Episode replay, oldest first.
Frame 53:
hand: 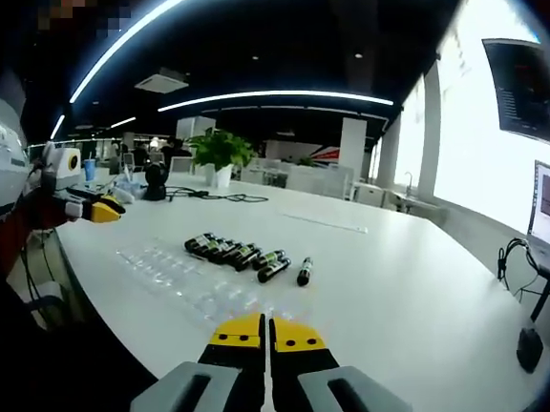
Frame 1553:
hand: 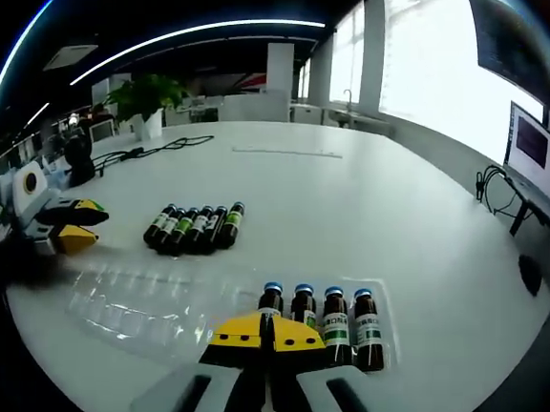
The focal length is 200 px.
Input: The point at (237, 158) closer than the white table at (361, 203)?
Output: no
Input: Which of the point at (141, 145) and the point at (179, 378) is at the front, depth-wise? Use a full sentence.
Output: Of the two, the point at (141, 145) and the point at (179, 378), the one nearest the camera is the point at (179, 378).
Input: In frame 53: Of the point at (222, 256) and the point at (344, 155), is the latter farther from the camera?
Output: yes
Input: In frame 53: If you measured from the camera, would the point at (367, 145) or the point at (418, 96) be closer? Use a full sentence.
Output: Weighing the point at (367, 145) against the point at (418, 96) for camera distance, the nearer is the point at (418, 96).
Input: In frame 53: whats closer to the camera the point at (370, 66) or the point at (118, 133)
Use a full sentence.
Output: Measured from the camera, the closer of the point at (370, 66) and the point at (118, 133) is the point at (370, 66).
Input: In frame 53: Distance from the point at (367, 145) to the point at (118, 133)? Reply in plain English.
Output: Straight-line distance, the point at (118, 133) to the point at (367, 145): 25.9 ft.
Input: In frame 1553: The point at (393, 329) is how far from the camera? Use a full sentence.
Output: The camera sees the point at (393, 329) at a depth of 0.4 ft.
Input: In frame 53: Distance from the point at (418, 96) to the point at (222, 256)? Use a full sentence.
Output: distance from the point at (222, 256) to the point at (418, 96) is roughly 12.6 ft
